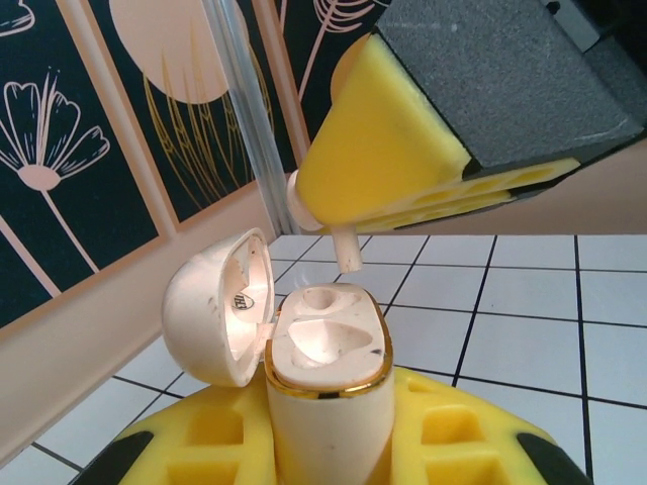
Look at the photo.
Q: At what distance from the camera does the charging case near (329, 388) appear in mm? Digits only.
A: 58
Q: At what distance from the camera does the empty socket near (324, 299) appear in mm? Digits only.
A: 91
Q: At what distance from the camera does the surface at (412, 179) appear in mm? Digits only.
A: 82
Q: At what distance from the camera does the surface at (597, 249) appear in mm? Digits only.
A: 496
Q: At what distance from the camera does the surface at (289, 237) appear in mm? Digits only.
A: 776
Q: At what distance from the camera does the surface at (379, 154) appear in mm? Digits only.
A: 84
